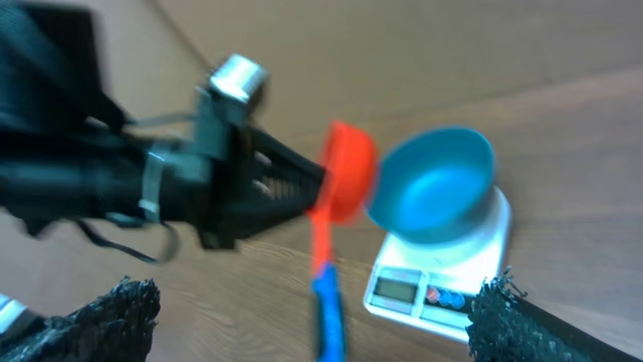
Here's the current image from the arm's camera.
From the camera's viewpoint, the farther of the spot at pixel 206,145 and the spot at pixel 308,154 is the spot at pixel 308,154.
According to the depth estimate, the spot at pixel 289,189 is 22.9 cm from the camera.
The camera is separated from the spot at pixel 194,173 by 16.8 cm.
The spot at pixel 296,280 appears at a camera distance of 56.4 cm.
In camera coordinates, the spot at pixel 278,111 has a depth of 95.4 cm.
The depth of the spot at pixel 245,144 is 20.9 cm.
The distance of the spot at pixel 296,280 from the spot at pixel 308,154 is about 38.6 cm.
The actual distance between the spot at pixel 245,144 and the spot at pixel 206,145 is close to 3.3 cm.
